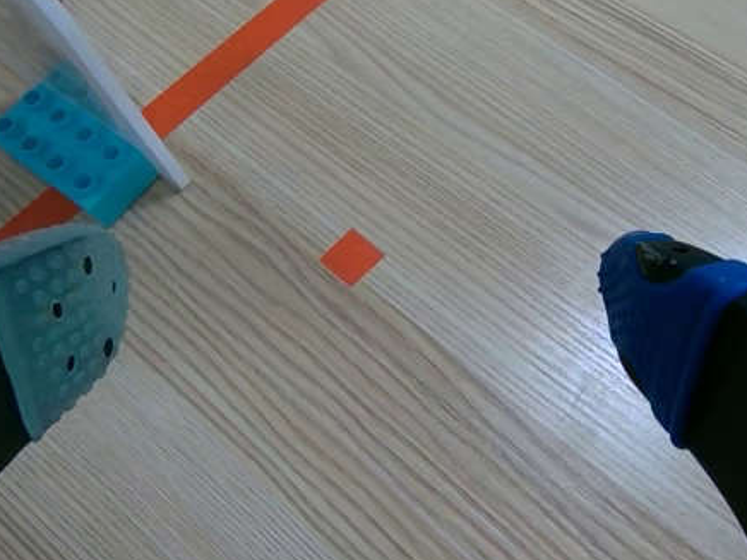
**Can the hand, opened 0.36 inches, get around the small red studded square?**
no

